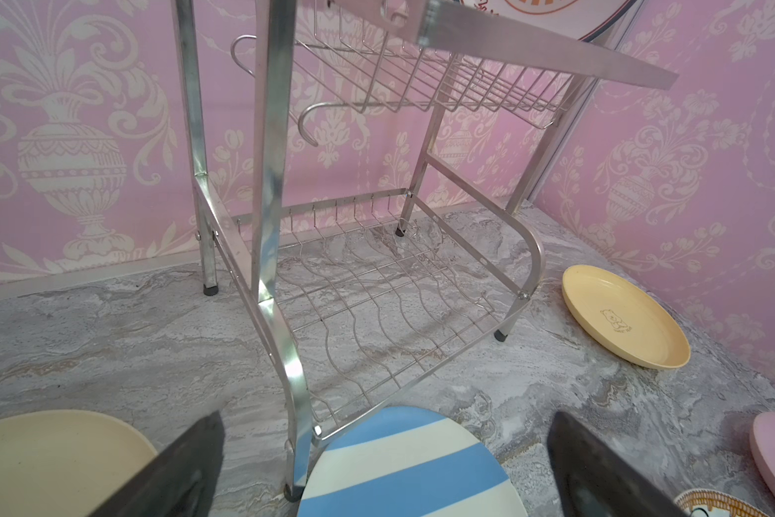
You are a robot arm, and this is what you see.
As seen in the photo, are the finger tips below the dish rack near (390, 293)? Yes.
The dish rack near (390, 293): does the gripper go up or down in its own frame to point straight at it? For pointing at the dish rack near (390, 293), the required vertical shift in the gripper's own frame is down.
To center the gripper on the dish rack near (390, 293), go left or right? To line up with the dish rack near (390, 293), the gripper must shift right.
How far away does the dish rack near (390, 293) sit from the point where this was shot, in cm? The camera's distance to the dish rack near (390, 293) comes out to 47.9cm.
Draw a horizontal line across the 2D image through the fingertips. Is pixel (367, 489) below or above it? In the 2D image, pixel (367, 489) is below the fingertips.
